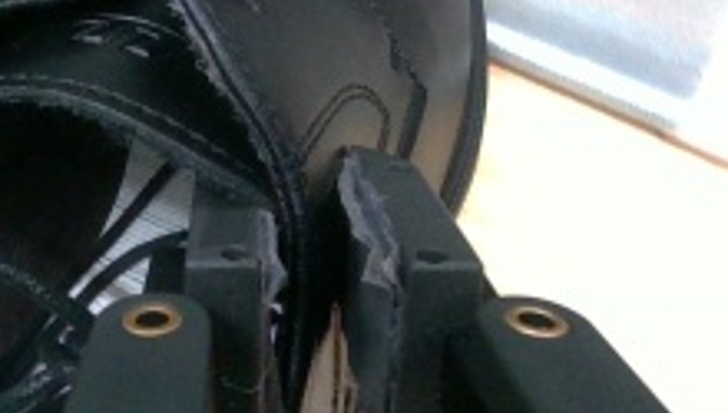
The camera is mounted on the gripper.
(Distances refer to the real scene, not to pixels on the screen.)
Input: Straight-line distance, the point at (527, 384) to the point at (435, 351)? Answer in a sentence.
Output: The point at (527, 384) and the point at (435, 351) sit about 1.4 centimetres from each other.
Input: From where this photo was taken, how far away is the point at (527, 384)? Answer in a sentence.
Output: The point at (527, 384) appears at a camera distance of 6.6 centimetres.
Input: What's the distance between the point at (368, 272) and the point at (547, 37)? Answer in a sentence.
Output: The point at (368, 272) and the point at (547, 37) sit about 16.6 centimetres from each other.
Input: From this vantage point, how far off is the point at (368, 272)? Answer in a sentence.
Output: The range from the camera to the point at (368, 272) is 8.3 centimetres.
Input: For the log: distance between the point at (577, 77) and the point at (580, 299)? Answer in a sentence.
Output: The vector from the point at (577, 77) to the point at (580, 299) has a length of 6.7 centimetres.
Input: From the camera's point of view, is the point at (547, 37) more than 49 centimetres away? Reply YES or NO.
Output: NO.
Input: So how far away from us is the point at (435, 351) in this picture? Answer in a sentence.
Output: The distance from the camera to the point at (435, 351) is 7.9 centimetres.
